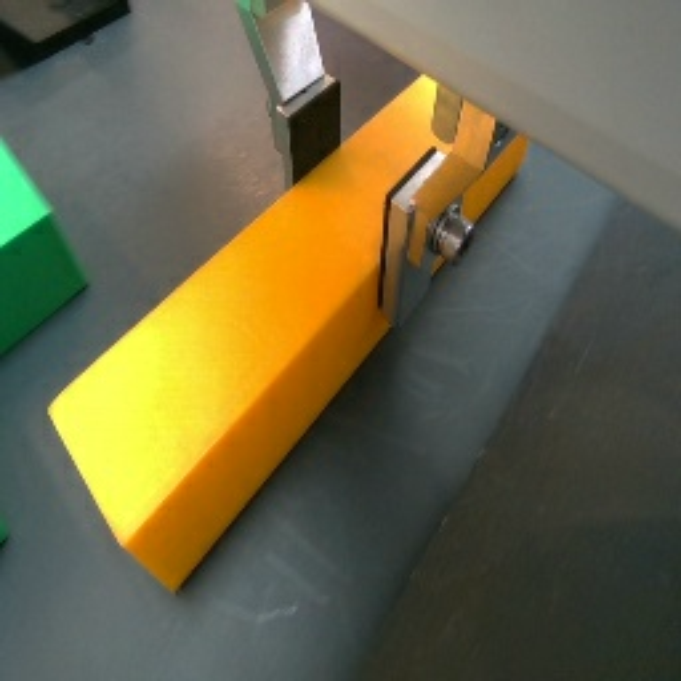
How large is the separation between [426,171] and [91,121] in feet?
0.601

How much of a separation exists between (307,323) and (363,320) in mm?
25

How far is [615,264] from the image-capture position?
0.504ft

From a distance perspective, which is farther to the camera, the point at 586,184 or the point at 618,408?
the point at 586,184

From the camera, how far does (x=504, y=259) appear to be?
0.178 m

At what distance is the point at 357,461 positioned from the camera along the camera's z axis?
13.9 cm

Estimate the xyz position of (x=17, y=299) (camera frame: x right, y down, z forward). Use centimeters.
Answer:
(-11.2, -1.1, 14.6)

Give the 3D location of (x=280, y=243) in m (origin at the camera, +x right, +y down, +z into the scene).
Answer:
(-0.016, -0.022, 0.125)

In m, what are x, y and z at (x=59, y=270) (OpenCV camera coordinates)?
(-0.101, -0.020, 0.153)

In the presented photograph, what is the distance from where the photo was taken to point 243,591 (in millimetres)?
122

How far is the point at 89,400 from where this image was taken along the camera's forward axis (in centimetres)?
10.3

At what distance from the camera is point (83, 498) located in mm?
131

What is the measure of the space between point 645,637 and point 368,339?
3.55 inches

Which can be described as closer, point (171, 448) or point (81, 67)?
point (171, 448)

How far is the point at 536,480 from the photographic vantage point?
0.113 metres

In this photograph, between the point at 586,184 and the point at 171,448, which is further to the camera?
the point at 586,184

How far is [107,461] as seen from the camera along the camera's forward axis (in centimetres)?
9.6

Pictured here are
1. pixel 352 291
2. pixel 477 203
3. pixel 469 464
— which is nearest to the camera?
pixel 352 291

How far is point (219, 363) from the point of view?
10.7cm

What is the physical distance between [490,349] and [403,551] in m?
0.068

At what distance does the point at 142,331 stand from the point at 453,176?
0.087 metres

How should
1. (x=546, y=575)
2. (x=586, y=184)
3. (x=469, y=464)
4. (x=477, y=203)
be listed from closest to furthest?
(x=546, y=575), (x=469, y=464), (x=477, y=203), (x=586, y=184)

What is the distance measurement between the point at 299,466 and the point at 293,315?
44 millimetres
